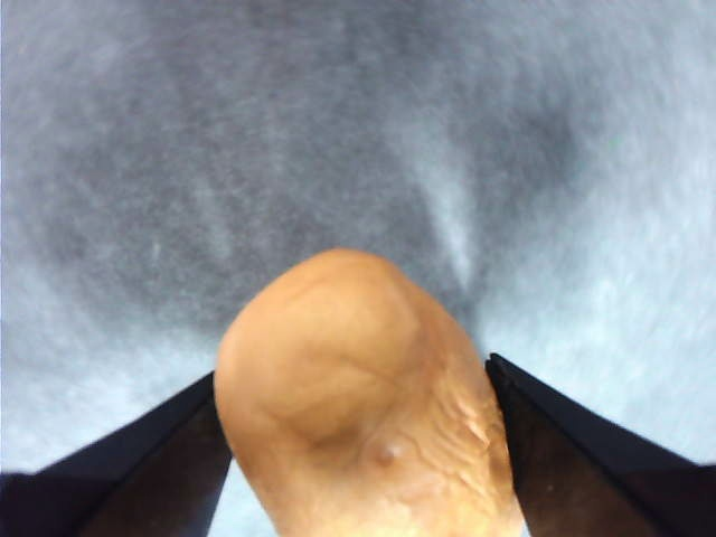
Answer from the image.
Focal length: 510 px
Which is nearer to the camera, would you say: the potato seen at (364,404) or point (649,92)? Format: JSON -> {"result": "potato seen at (364,404)"}
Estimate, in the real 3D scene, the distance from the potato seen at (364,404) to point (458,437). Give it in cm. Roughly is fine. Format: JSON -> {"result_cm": 2}
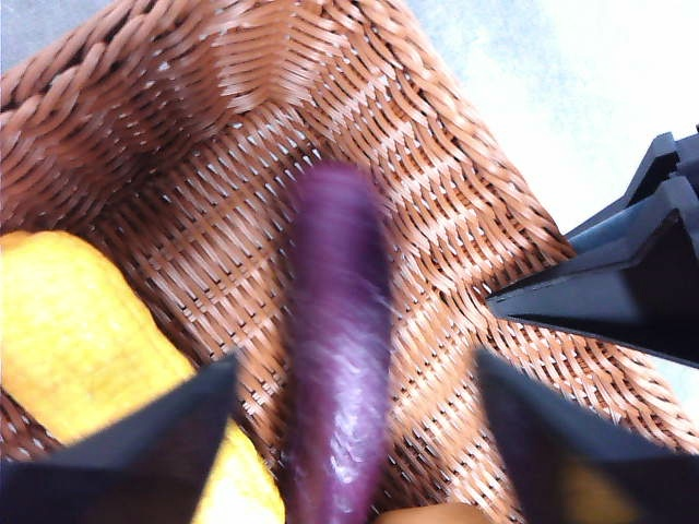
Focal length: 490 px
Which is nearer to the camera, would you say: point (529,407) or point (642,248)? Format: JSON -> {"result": "point (529,407)"}
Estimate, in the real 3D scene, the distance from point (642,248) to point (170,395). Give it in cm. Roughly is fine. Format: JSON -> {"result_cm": 14}
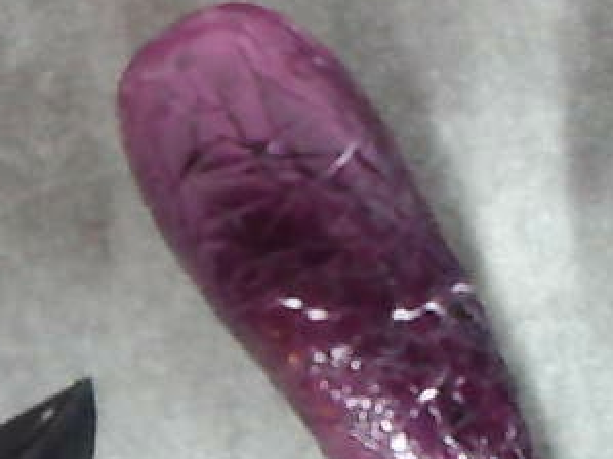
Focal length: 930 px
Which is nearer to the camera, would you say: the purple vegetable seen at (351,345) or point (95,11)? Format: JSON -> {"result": "purple vegetable seen at (351,345)"}
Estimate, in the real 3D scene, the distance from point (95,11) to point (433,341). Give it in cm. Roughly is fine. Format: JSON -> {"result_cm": 8}
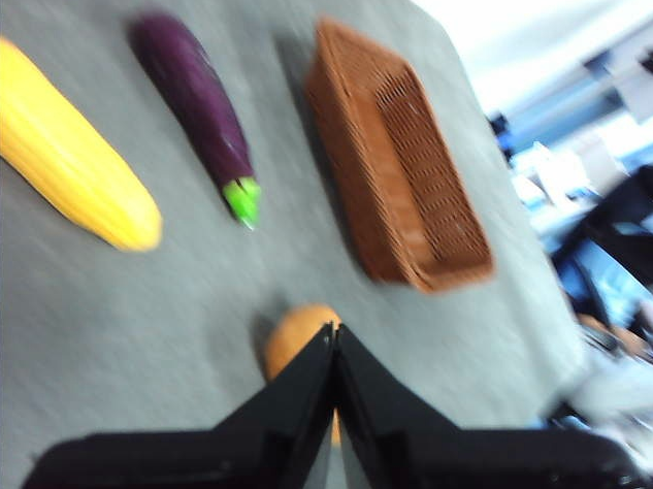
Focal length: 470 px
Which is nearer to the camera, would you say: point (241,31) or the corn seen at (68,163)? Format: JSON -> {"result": "corn seen at (68,163)"}
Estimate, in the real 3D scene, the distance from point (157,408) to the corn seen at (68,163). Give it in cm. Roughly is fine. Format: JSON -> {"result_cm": 14}
